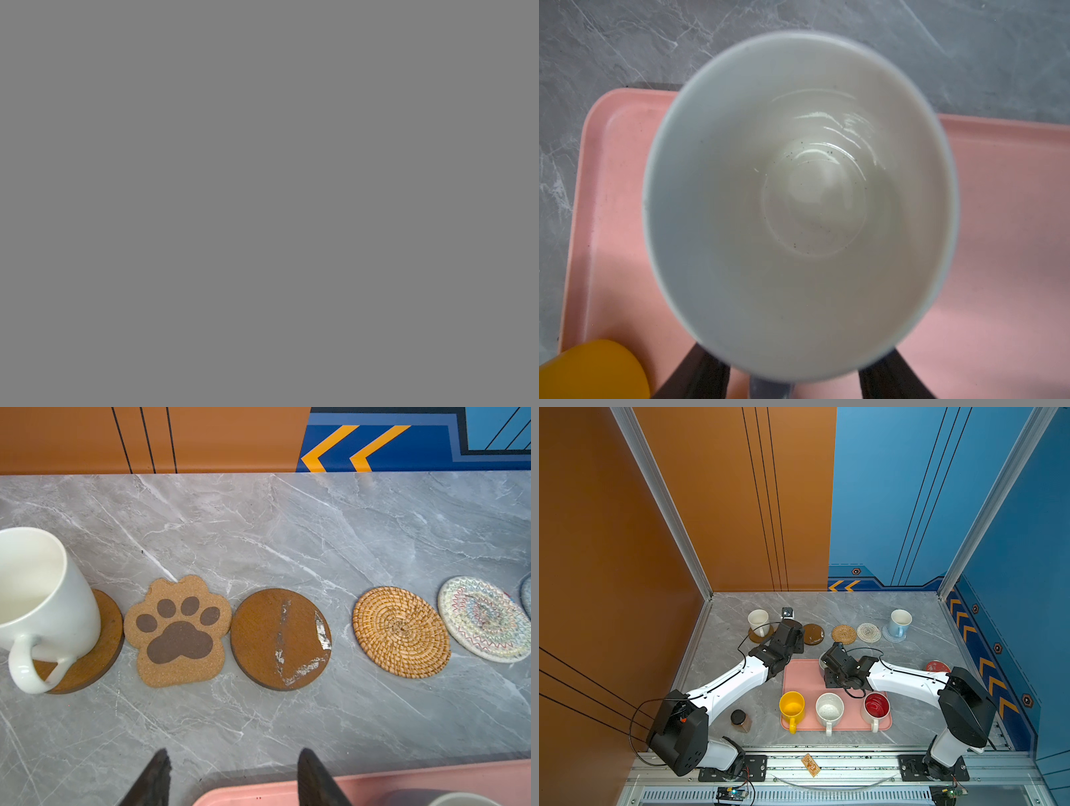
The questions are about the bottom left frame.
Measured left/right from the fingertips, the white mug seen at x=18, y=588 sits 7.4 inches left.
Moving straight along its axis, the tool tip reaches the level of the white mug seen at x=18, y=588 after 6.4 inches.
